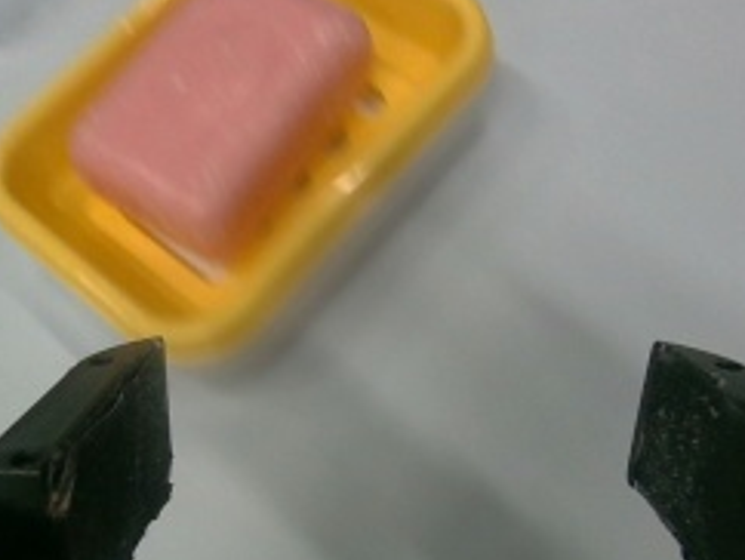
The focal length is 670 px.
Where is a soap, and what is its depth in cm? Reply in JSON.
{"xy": [220, 115], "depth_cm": 16.8}
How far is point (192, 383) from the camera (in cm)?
19.2
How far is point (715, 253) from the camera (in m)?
0.187
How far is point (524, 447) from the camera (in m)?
0.176
